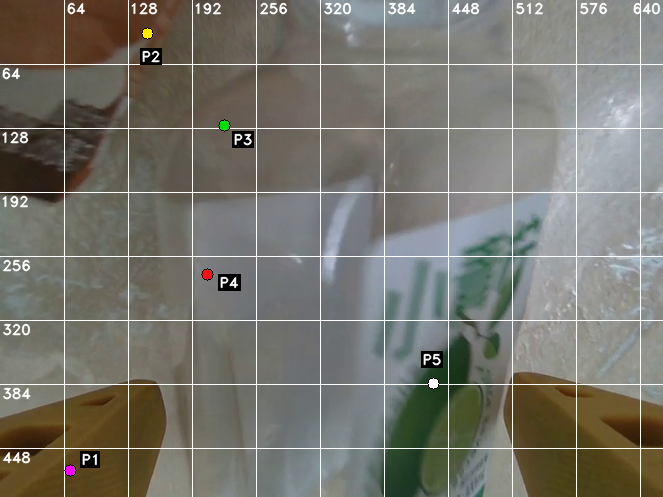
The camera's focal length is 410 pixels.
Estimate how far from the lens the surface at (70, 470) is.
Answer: That's 2.5 inches.
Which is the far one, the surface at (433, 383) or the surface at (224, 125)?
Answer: I'd go with the surface at (224, 125).
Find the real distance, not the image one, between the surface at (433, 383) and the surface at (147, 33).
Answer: The distance is about 2.9 inches.
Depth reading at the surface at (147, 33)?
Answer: It's 2.5 inches away.
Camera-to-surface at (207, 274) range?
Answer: Roughly 4.1 inches from the viewpoint.
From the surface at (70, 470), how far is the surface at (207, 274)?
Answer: Looks like 2.0 inches.
